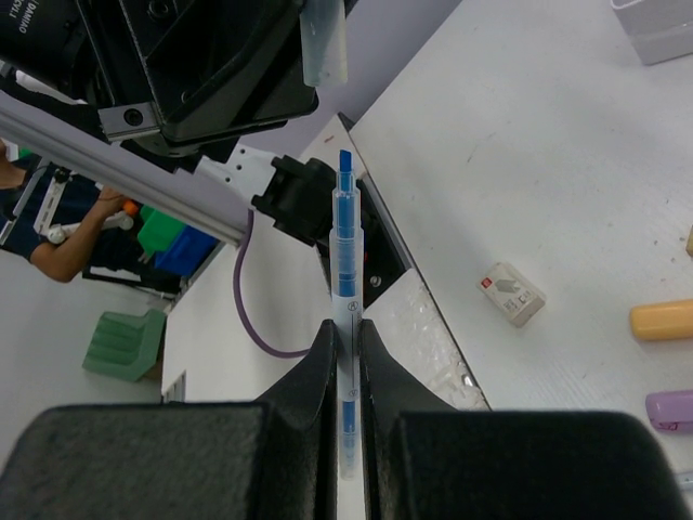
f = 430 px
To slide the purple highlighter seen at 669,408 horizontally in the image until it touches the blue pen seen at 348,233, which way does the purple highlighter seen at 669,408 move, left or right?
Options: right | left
left
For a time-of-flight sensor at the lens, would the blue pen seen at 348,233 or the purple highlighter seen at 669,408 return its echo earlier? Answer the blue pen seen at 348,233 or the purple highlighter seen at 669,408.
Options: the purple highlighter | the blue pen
the blue pen
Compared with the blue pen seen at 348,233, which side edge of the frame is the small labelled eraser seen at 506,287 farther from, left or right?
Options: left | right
left
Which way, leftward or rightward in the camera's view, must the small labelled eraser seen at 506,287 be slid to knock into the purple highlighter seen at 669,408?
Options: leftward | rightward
rightward
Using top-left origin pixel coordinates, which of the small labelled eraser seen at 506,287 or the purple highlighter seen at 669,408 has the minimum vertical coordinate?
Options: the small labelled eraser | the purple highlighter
the small labelled eraser
